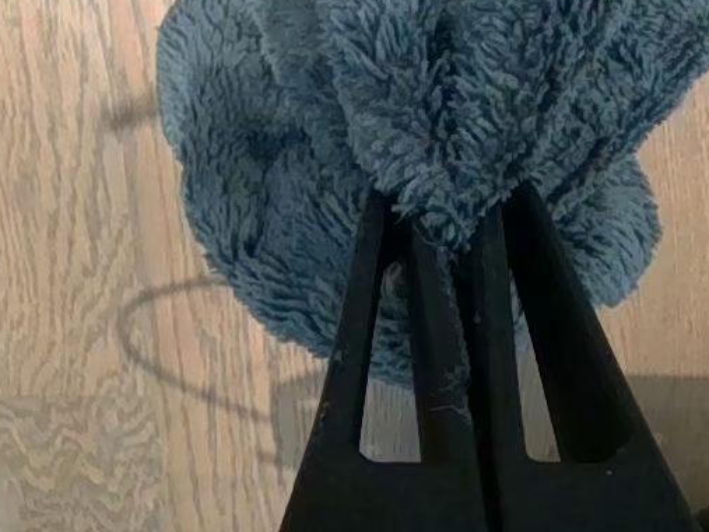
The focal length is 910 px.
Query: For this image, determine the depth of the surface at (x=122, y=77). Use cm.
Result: 47 centimeters
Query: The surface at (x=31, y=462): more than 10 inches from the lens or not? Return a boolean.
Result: true
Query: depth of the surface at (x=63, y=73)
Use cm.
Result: 47 centimeters
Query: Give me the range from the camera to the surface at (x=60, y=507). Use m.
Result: 0.60 meters
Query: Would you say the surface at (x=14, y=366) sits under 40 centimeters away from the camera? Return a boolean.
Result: false
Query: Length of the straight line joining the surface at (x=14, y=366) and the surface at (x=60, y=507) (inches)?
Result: 4 inches
